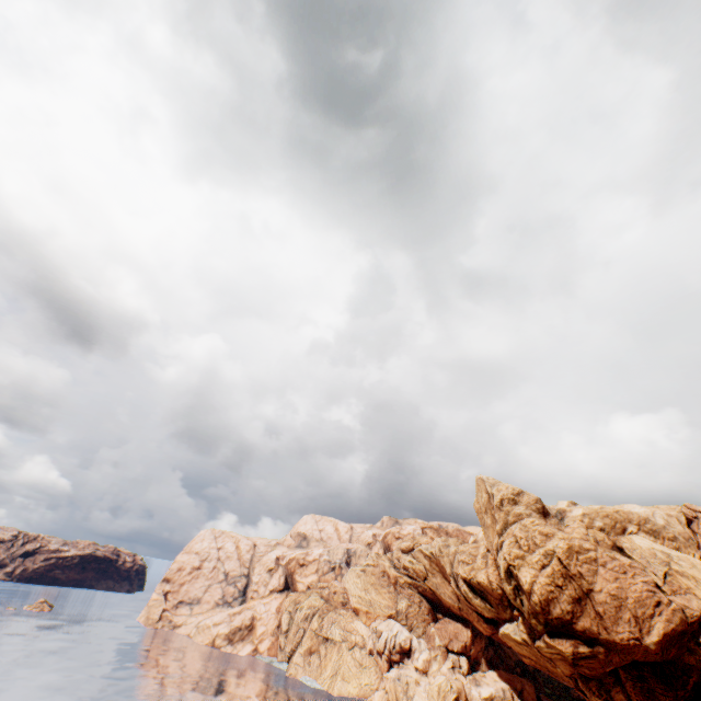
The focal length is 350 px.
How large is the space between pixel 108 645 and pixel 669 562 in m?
112

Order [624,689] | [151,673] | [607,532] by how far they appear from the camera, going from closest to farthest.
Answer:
[624,689], [607,532], [151,673]

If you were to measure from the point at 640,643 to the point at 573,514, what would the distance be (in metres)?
21.4

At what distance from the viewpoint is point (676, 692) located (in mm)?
48688

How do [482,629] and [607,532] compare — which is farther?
[482,629]

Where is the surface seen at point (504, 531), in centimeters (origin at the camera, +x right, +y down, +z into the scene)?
(2826, 3329, 6438)

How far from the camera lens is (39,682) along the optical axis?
2205 inches

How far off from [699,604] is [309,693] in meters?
71.5

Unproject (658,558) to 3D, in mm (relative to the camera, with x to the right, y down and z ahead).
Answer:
(48713, 32792, 55375)

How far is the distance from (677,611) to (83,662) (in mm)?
100112

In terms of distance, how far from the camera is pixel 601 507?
65.7 metres

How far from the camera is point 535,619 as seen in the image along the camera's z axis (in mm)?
53875

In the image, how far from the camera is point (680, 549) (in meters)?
59.8

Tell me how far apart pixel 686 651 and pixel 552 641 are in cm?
1713

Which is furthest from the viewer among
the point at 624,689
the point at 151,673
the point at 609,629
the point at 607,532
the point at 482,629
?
the point at 482,629

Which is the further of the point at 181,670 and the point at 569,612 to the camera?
the point at 181,670

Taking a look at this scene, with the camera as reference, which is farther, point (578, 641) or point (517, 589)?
point (517, 589)

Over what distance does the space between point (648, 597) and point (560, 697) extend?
173 feet

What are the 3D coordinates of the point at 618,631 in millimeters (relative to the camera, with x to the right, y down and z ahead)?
(36126, 37899, 47281)

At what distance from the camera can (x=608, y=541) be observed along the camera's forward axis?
6003 centimetres

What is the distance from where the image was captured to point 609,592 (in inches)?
1939

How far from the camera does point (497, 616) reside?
7188 centimetres

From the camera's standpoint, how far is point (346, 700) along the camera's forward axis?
72812 mm
